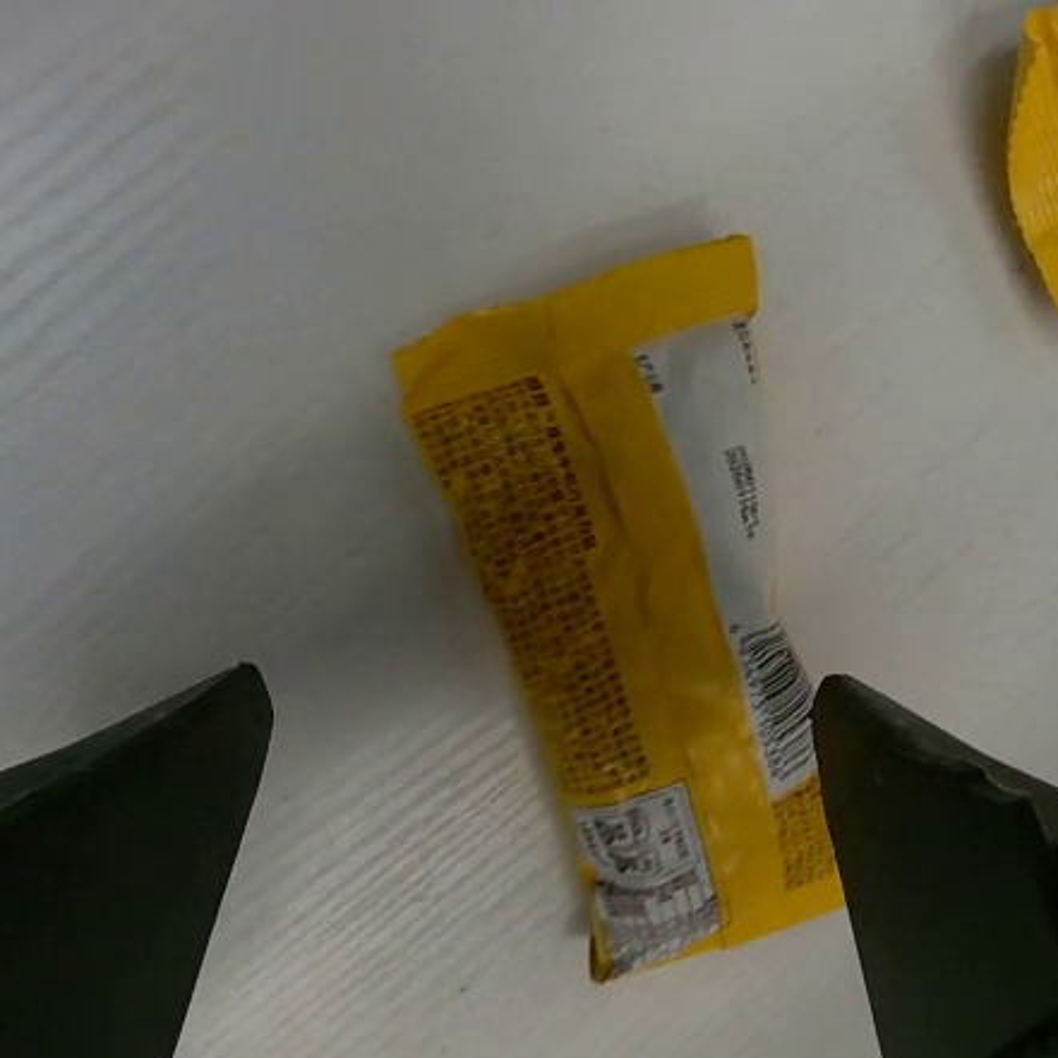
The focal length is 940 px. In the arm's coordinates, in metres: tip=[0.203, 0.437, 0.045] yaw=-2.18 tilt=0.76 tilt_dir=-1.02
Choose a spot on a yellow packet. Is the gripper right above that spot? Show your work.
Yellow packet: at (584, 418)
Where the gripper would land: (517, 676)
Gap right in the picture ≈ 0.011 m
Gap up in the picture ≈ 0.043 m
Picture right, in the arm's axes = (cos(yaw), sin(yaw)) = (cos(-2.18), sin(-2.18)) = (-0.572, -0.820)
Picture up, in the arm's axes = (-sin(yaw), cos(yaw)) = (0.820, -0.572)
Move = gap right * picture right + gap up * picture up = 0.011 * (-0.572, -0.820) + 0.043 * (0.820, -0.572) = (0.029, -0.034) m
New position = tip + move = (0.203, 0.437) + (0.029, -0.034) = (0.232, 0.403) m
Distance to move = sqrt(0.029^2 + (-0.034)^2) = 0.045 m
Lined up (within 0.02 m)? 0.045 >= 0.02, so no
